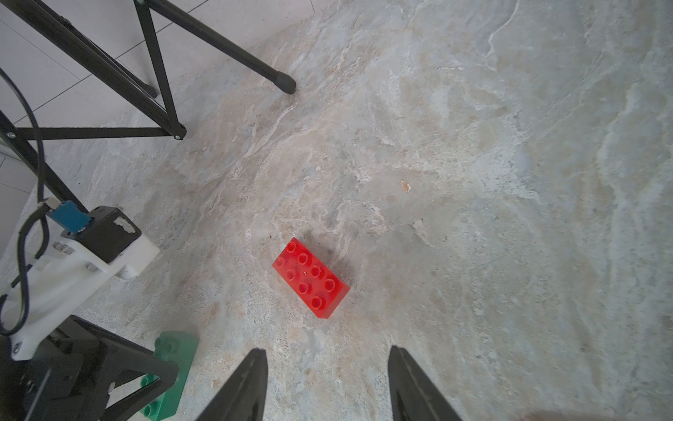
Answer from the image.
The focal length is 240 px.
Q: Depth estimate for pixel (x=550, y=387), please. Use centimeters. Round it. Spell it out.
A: Fourteen centimetres.
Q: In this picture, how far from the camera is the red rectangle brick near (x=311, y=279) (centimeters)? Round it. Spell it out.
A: Twenty centimetres.
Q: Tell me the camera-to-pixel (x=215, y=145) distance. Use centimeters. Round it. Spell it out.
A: Thirty-four centimetres.
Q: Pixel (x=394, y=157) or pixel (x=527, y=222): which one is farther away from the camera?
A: Pixel (x=394, y=157).
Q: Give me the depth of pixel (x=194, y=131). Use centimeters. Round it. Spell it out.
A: Thirty-seven centimetres.
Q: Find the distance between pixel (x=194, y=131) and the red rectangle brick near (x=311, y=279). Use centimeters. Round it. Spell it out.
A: Thirty-one centimetres.
